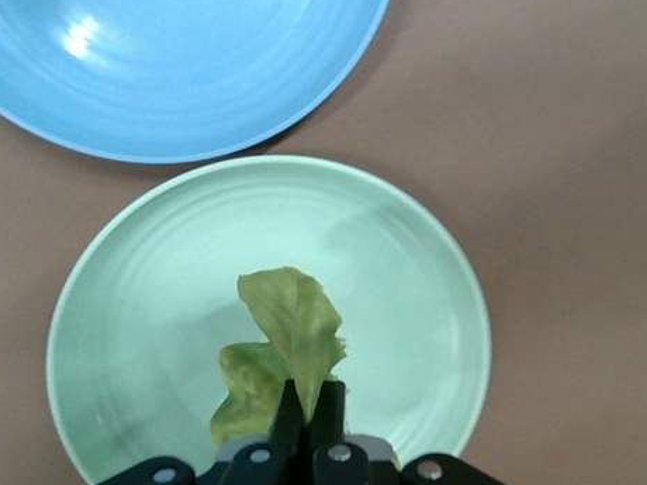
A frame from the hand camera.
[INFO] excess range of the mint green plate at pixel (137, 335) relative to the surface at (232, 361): 83 mm.
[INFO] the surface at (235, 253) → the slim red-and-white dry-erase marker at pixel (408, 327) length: Not in frame.
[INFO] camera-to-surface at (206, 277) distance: 256 mm.
